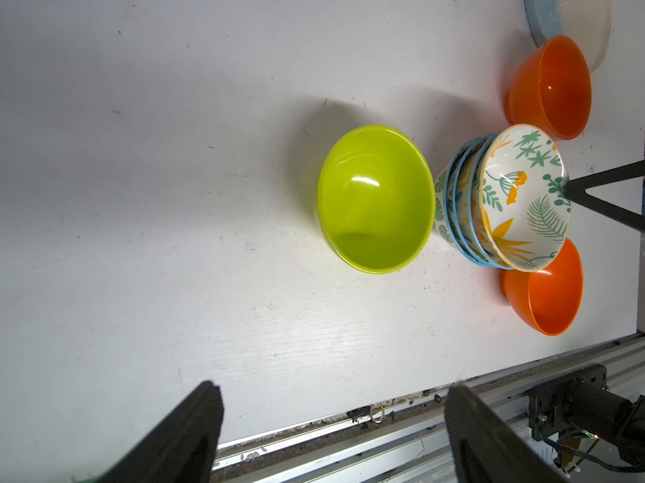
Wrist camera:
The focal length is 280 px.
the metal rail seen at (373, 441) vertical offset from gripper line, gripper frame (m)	0.217 down
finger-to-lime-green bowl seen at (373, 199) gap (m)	0.193
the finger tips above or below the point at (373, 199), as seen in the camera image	below
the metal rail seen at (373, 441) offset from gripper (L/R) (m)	0.038 to the right
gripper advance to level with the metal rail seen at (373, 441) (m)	0.105
